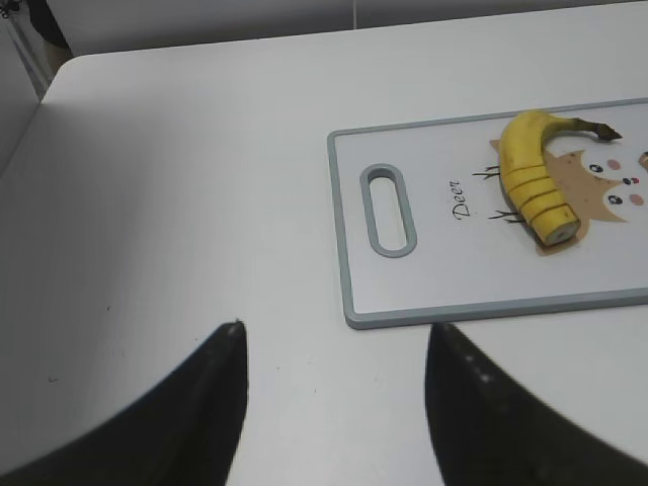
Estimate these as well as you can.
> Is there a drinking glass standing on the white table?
No, there isn't.
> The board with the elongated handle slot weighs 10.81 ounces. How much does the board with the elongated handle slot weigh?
10.81 ounces
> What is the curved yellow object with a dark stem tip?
It is a banana.
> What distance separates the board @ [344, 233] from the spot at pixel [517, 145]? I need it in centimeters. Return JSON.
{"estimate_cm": 17.2}
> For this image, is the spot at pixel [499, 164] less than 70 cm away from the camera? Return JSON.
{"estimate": true}
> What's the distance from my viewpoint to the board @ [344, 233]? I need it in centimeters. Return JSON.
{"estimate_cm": 43.4}
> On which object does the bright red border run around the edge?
None; the board's border is grey.
